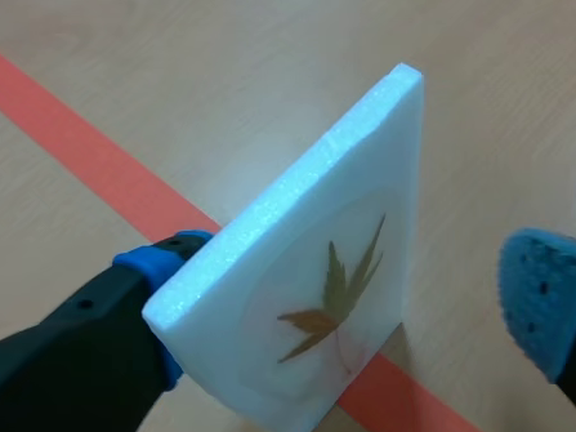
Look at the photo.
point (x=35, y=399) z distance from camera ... 0.07 meters
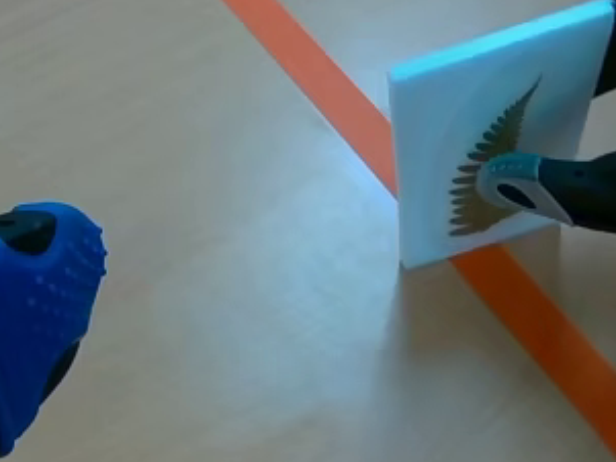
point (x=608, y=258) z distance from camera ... 0.28 meters
